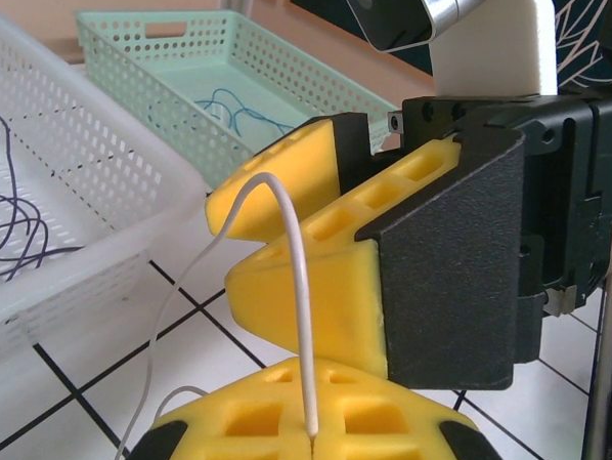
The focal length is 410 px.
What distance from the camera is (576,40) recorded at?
0.469 m

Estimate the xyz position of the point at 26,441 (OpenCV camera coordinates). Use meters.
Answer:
(-0.157, 0.118, 0.225)

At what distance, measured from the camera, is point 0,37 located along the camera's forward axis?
347 mm

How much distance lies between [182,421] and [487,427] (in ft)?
1.057

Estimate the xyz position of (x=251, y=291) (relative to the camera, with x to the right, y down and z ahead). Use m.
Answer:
(-0.012, 0.014, 0.091)

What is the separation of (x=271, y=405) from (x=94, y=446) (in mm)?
221

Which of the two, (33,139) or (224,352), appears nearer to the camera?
(224,352)

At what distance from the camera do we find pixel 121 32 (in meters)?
0.508

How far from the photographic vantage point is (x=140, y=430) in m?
0.245

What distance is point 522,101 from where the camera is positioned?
101mm

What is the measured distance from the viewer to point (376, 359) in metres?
0.083

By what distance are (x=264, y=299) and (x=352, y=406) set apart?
1.20 inches

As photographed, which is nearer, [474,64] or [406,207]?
[406,207]

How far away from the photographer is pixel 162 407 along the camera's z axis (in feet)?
0.848

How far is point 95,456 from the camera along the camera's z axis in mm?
229

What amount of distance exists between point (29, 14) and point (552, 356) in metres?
0.708

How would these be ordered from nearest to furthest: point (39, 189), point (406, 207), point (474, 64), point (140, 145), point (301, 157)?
point (406, 207), point (474, 64), point (301, 157), point (140, 145), point (39, 189)

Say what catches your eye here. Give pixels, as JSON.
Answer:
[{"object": "thin pale whitish cable", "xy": [300, 288]}]
